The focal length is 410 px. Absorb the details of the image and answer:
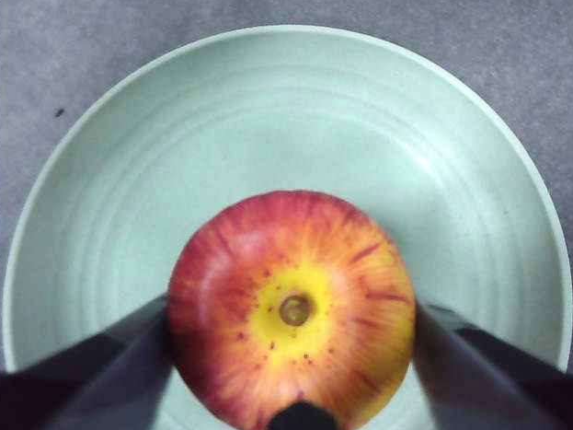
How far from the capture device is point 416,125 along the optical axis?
174 mm

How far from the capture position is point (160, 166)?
7.42 inches

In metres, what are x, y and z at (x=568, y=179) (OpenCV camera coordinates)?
(0.120, -0.015, 0.174)

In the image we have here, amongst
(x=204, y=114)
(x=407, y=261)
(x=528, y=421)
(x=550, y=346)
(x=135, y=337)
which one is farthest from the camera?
(x=204, y=114)

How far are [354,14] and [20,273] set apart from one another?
185 mm

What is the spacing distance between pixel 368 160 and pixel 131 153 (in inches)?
4.20

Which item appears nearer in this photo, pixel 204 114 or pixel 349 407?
pixel 349 407

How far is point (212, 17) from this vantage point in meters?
0.207

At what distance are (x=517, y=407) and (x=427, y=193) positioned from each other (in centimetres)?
10.9

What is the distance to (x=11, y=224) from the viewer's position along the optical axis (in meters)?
0.187

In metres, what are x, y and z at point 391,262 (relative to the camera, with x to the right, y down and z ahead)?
(0.027, 0.012, 0.106)

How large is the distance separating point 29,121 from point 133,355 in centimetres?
15.5

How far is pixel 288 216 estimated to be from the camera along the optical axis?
10.5cm

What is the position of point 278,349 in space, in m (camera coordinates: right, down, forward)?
(-0.002, 0.032, 0.099)

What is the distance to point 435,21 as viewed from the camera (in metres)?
0.197

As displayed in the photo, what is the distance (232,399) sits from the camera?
9.8cm

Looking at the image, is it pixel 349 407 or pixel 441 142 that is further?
pixel 441 142

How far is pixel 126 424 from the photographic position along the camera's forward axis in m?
0.095

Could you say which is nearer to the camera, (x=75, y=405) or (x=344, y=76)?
(x=75, y=405)

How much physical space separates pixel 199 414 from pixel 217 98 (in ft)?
0.443

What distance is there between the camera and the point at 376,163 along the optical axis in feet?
0.589

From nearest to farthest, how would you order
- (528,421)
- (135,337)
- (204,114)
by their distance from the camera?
1. (528,421)
2. (135,337)
3. (204,114)
